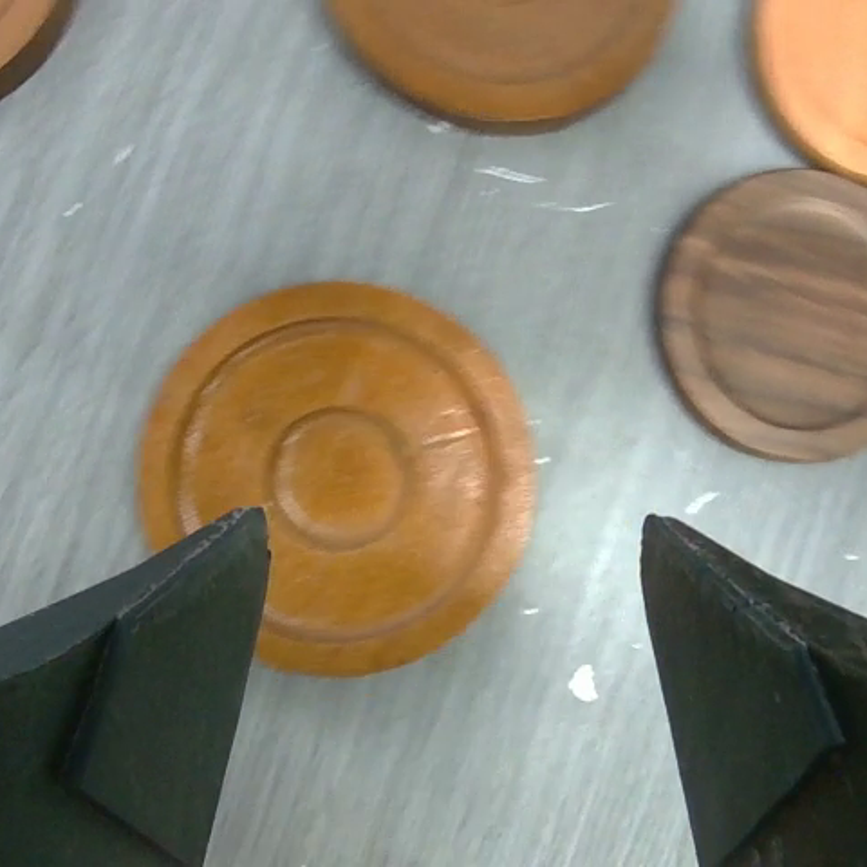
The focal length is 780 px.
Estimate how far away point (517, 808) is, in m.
0.23
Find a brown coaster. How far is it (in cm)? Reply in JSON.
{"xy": [335, 419], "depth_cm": 22.0}
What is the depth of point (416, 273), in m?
0.23
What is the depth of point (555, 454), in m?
0.23
